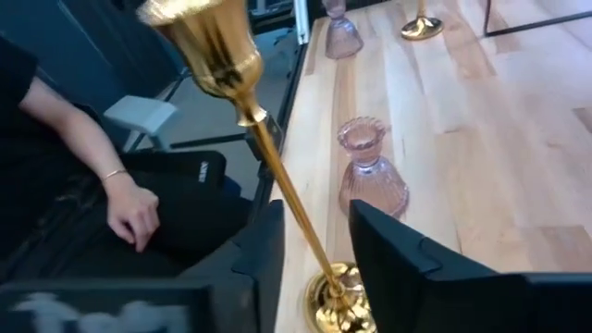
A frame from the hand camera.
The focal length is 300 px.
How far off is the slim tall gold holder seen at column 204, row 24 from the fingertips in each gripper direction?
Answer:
left by 3.4 cm, then up by 6.2 cm, then back by 1.2 cm
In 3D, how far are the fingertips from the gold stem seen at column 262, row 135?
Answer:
roughly 3.7 cm
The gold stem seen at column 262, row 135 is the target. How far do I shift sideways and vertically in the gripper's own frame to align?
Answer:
left by 2.3 cm, then up by 2.6 cm
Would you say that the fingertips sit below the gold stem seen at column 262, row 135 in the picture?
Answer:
yes
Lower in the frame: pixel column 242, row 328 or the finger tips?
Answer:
pixel column 242, row 328
